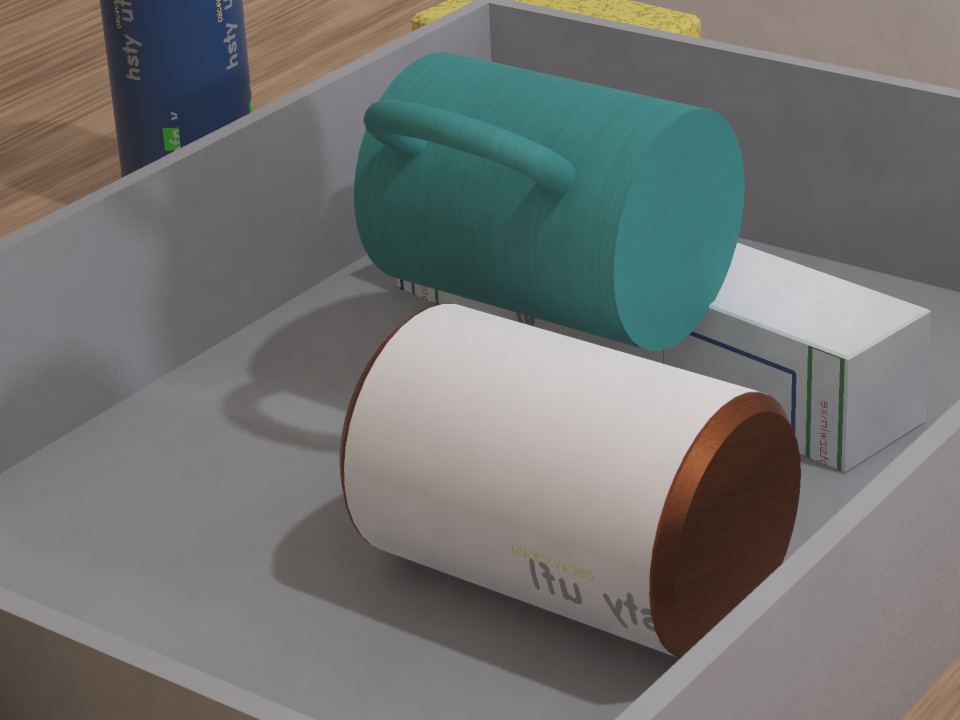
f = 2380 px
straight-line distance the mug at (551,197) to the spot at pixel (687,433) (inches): 4.5
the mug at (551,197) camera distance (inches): 27.5
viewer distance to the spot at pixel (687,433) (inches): 24.1
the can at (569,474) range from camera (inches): 24.4
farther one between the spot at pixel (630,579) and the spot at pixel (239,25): spot at pixel (239,25)
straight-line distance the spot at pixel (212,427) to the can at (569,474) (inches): 7.4
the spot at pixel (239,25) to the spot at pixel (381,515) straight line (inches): 11.6
